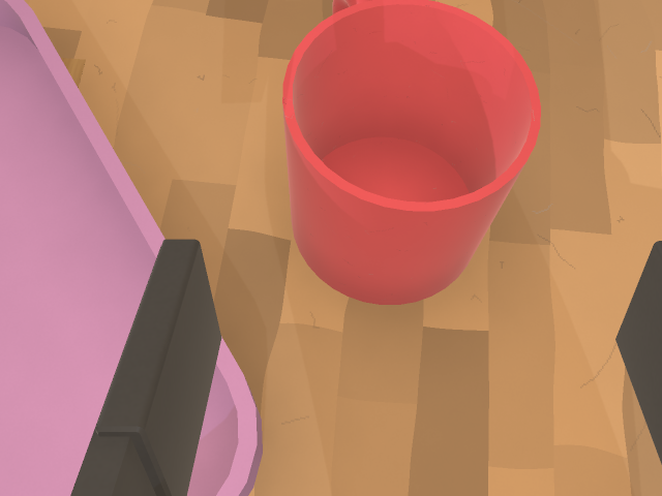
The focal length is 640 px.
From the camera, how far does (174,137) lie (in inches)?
11.24

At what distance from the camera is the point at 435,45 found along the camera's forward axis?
227mm

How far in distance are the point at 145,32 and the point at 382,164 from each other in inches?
5.18

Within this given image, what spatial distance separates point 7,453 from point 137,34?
190mm

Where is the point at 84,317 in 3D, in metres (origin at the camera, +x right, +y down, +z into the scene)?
(-0.093, 0.026, 0.248)

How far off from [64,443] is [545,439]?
0.568ft

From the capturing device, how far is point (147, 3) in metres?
0.316

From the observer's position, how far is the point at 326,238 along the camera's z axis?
22.1cm

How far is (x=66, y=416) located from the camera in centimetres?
23.3

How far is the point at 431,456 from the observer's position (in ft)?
0.764

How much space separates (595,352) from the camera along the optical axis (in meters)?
0.250

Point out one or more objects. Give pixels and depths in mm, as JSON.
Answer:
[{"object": "mug", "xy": [402, 138], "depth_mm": 283}]

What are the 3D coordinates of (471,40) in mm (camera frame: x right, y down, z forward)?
(48, -71, 216)

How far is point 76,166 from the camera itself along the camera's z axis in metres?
0.275

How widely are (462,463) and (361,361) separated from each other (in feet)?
0.173
